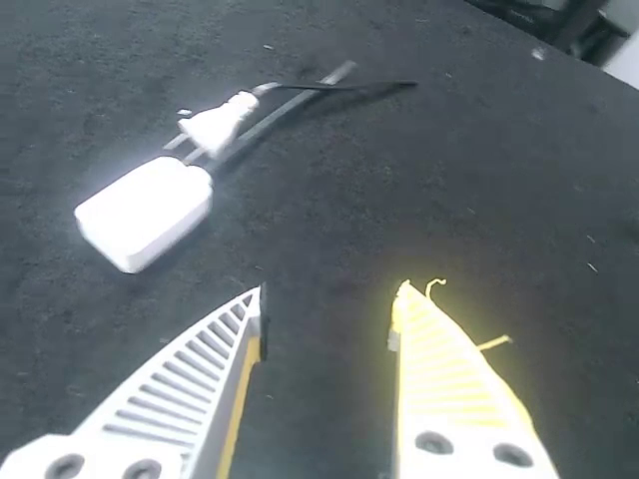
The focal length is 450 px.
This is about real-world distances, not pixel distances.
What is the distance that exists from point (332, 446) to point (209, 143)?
15.2cm

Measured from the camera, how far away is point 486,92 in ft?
1.09

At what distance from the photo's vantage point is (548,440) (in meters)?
0.20

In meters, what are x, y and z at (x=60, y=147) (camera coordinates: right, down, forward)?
(-0.122, -0.043, 0.225)

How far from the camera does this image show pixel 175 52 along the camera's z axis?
0.28 metres

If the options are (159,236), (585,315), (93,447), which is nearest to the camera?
(93,447)

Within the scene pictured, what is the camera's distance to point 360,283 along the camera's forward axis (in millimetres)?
220

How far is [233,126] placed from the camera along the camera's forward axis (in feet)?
0.79

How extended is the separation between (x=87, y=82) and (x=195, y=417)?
22.8cm

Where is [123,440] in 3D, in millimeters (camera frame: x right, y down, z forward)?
(-31, 34, 75)

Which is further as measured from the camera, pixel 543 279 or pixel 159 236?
pixel 543 279

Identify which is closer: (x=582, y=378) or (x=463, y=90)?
(x=582, y=378)

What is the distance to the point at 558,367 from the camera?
8.69 inches

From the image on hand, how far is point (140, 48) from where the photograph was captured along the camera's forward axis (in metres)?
0.28

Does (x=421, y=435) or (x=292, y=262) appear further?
(x=292, y=262)

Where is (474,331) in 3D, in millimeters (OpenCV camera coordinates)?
(81, 48, 221)

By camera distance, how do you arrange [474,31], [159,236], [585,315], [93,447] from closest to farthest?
[93,447] < [159,236] < [585,315] < [474,31]

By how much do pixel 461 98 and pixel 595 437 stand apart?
0.730 ft

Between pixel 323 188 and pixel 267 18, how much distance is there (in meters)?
0.15

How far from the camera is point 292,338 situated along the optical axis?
7.76 inches

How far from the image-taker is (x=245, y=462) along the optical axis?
168 millimetres

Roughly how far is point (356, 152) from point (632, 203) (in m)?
0.19

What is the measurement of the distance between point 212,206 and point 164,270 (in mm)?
42
